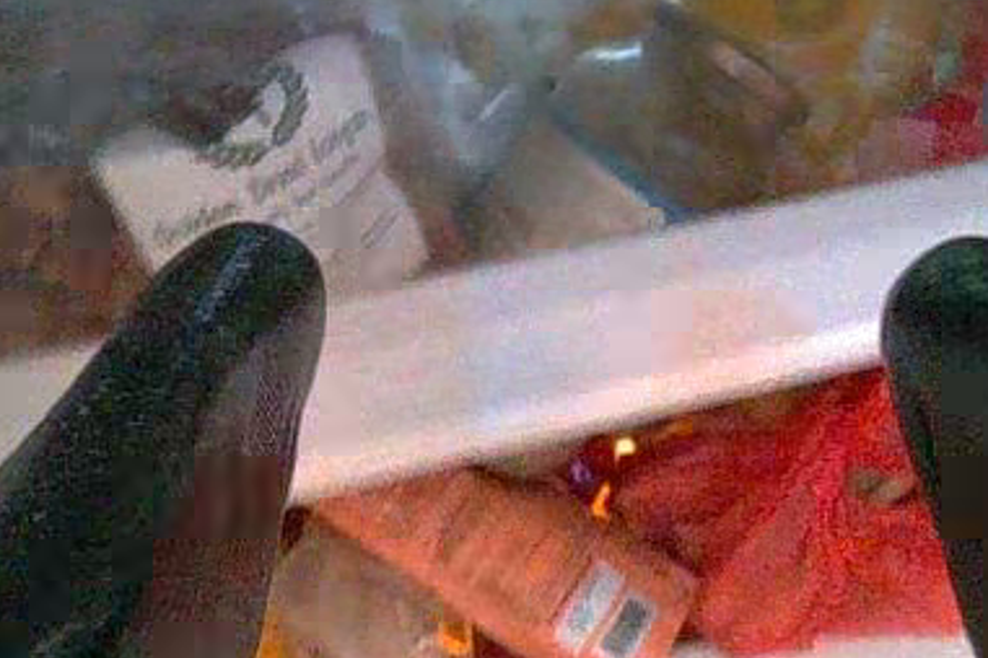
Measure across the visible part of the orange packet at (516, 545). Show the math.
Actual size ~ 4.6 cm
Edge pixels: (467, 617), (556, 489)
Size in the image = sqrt((556 - 467)**2 + (617 - 489)**2) = 156 px
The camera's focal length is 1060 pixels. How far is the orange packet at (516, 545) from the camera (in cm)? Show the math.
Distance = focal length * actual size / size in the image = 1060 * 4.6 / 156 = 31.3 cm
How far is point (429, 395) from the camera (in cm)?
17.3
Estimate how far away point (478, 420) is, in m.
0.172
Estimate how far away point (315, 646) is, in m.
0.311
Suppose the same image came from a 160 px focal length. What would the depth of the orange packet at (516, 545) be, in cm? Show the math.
Distance = focal length * actual size / size in the image = 160 * 4.6 / 156 = 4.7 cm
